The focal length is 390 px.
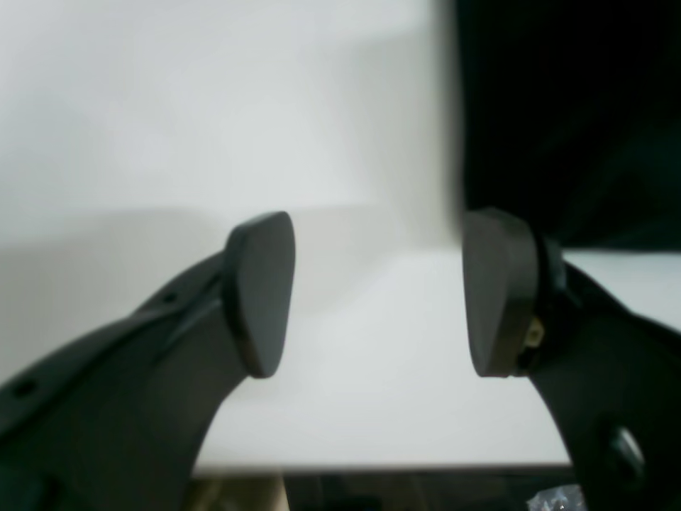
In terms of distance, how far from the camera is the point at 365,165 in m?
0.15

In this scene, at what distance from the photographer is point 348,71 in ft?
0.46

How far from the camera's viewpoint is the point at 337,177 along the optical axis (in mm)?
151

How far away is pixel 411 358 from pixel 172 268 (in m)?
0.11

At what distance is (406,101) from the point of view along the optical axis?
13.8 cm

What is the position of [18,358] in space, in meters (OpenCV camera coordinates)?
(-0.171, 0.056, 0.227)

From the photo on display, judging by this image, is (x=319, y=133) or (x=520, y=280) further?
(x=319, y=133)

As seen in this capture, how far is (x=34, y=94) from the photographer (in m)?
0.18

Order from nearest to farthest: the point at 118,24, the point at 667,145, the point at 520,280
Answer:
the point at 520,280 → the point at 667,145 → the point at 118,24

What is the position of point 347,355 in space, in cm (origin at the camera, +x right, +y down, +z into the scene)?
(0.4, 4.4, 16.9)

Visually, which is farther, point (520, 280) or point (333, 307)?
point (333, 307)

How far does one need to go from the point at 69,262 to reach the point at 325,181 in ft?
0.44

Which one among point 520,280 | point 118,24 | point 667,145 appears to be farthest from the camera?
point 118,24

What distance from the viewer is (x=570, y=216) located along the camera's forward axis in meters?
0.13

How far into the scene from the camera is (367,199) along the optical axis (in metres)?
0.15

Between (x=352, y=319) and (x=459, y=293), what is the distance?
0.05 m

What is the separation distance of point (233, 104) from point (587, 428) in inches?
6.11

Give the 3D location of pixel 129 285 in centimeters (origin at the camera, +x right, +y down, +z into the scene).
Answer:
(-9.7, 1.4, 19.3)

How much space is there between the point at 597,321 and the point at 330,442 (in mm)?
150

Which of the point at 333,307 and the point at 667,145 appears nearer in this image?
the point at 667,145

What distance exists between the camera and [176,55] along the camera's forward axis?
159 millimetres

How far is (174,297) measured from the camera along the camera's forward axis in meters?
0.08

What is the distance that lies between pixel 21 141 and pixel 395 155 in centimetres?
16.9
